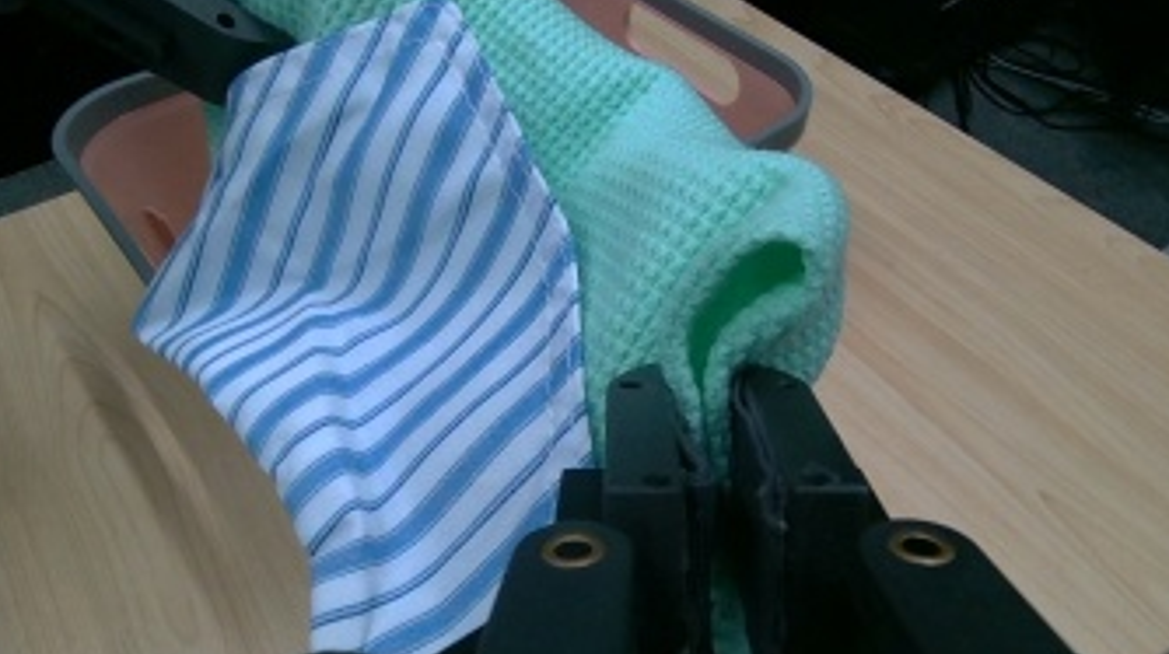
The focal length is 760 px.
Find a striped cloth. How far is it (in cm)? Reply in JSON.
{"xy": [358, 306], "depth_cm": 14.5}
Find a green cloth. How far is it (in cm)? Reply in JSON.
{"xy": [705, 218], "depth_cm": 9.7}
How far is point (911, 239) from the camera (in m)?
0.41
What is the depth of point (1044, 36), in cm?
184.8
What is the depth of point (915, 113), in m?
0.48
